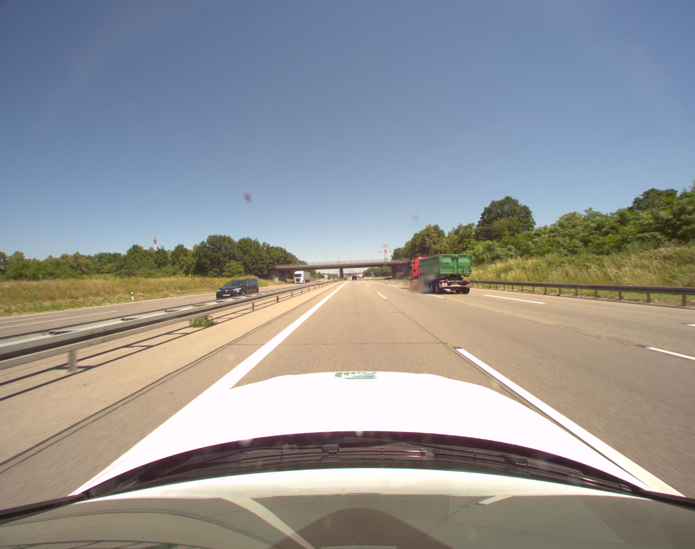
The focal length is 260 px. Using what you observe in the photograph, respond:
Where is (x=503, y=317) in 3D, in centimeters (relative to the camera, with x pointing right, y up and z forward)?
(523, -152, 898)

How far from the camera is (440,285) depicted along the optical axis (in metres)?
20.2

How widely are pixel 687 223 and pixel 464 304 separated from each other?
24476 millimetres

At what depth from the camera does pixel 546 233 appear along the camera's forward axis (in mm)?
36085

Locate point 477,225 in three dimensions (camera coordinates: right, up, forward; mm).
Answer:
(35099, 13158, 72942)

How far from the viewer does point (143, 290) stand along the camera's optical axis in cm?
3277

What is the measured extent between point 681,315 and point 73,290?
42.0 m

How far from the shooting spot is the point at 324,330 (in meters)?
7.32

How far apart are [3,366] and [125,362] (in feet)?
5.36

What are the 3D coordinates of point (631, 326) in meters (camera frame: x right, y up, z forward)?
(7.75, -1.48, 7.21)

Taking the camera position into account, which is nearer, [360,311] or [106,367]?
[106,367]

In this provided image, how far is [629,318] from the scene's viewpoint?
8.52m

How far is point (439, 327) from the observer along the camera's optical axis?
7483 mm

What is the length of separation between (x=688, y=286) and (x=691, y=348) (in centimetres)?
1264

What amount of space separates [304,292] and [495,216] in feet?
212

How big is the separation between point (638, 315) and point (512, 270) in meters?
20.9

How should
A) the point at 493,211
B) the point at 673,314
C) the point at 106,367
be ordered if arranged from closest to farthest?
the point at 106,367
the point at 673,314
the point at 493,211

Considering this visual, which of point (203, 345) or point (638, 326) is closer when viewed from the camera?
point (203, 345)

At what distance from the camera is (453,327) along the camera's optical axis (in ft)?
24.5

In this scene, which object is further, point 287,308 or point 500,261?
point 500,261

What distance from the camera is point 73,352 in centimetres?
440

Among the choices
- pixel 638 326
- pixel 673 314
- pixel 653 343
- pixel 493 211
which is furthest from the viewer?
pixel 493 211

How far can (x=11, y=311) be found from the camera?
19.1 meters
